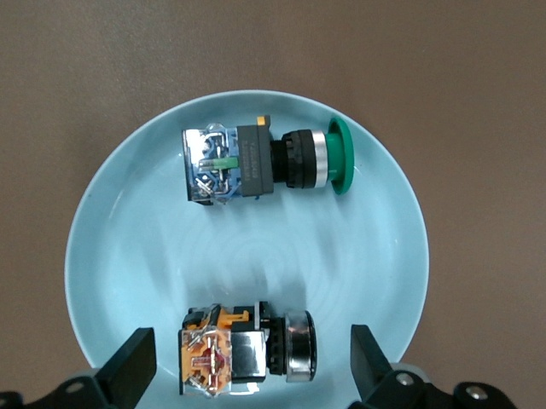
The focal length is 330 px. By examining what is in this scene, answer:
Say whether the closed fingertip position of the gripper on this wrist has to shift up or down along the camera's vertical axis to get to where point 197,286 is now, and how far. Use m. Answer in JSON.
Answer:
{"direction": "up", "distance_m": 0.019}

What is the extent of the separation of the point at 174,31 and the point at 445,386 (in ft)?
0.863

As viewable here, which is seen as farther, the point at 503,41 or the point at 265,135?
the point at 503,41

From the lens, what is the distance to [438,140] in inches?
7.64

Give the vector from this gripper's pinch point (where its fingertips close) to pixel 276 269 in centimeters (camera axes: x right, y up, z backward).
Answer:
(1.1, 2.8, -2.2)

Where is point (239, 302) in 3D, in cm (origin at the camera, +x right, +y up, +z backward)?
(-2.0, -5.3, -18.6)

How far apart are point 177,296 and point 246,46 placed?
0.140 metres

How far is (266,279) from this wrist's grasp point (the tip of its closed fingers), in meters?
0.031

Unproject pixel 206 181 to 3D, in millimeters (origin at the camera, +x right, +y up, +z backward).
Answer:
(-32, 12, -152)

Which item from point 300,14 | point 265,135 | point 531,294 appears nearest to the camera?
point 265,135

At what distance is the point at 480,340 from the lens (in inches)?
8.18

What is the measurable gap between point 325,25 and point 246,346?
174mm

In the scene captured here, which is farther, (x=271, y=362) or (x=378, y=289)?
(x=378, y=289)

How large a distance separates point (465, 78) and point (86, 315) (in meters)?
0.245

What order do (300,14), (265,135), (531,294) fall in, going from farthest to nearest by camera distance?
(531,294) → (300,14) → (265,135)

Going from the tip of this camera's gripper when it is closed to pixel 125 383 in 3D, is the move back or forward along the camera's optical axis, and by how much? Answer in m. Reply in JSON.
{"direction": "back", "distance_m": 0.043}

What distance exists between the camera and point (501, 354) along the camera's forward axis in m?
0.210

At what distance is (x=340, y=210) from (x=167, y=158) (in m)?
0.097

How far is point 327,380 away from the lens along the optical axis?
0.193m

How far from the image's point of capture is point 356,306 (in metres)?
0.193

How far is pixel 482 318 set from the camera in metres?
0.207

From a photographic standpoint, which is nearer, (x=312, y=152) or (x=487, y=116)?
(x=312, y=152)

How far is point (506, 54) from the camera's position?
0.195 meters

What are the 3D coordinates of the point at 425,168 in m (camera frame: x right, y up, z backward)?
(0.088, 0.024, -0.194)

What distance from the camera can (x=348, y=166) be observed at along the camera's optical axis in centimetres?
15.5

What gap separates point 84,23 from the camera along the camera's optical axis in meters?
0.165

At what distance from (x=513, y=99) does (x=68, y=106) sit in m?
0.251
